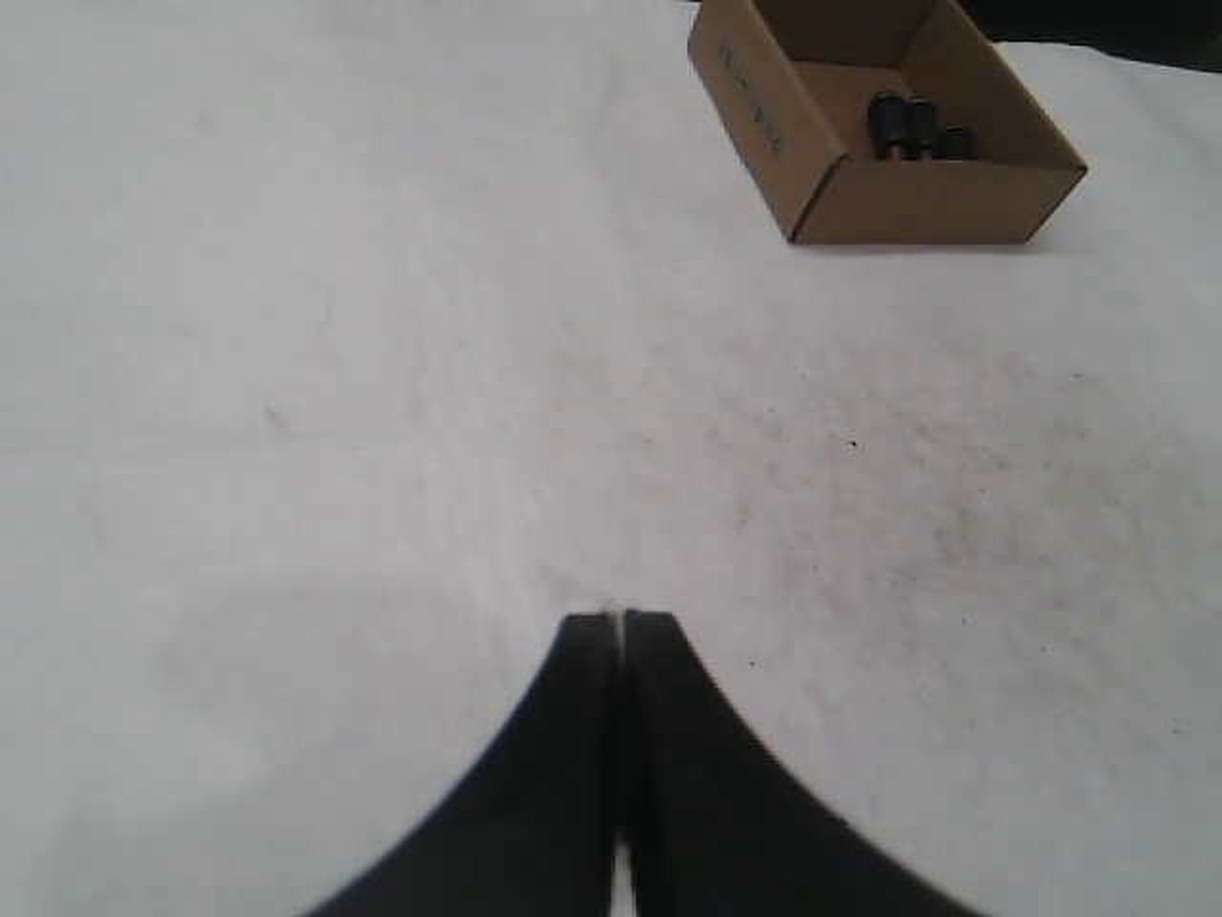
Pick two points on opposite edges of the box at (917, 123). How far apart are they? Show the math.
Real size ≈ 16.1 cm
Edge pixels: (722, 123), (1054, 123)
Size in the image = 1054 − 722 = 332 px
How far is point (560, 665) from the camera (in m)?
0.10
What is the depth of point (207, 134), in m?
0.36
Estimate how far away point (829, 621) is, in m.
0.31
